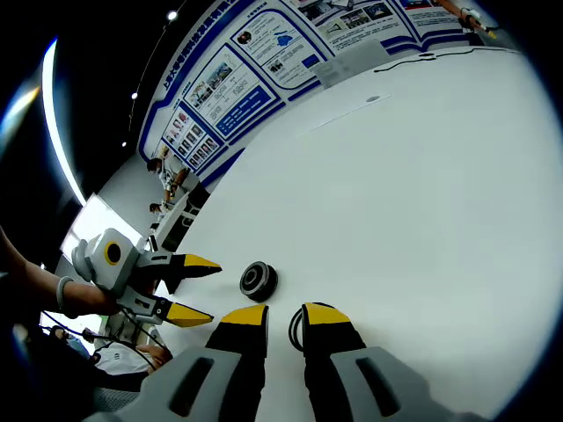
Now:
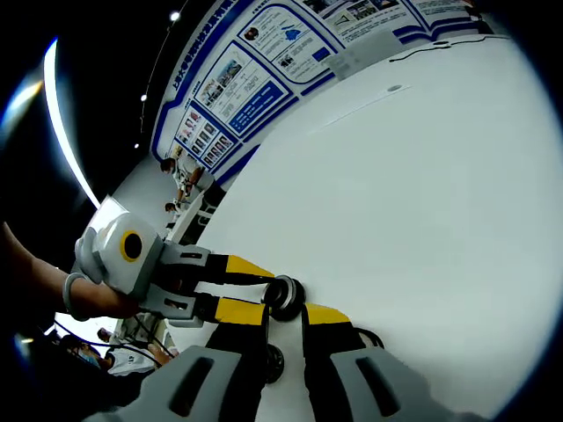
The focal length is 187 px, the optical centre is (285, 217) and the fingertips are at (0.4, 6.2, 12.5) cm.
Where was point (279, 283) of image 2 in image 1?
[255, 268]
